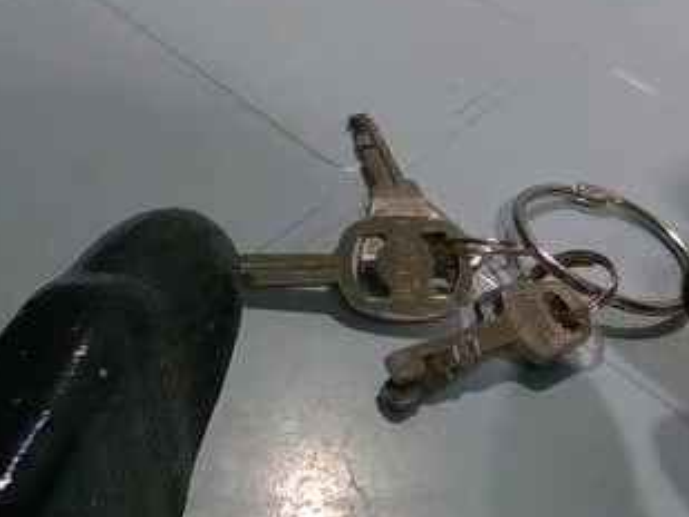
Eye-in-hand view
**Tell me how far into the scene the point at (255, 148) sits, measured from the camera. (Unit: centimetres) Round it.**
Around 19 centimetres.

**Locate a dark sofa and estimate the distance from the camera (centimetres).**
Not found.

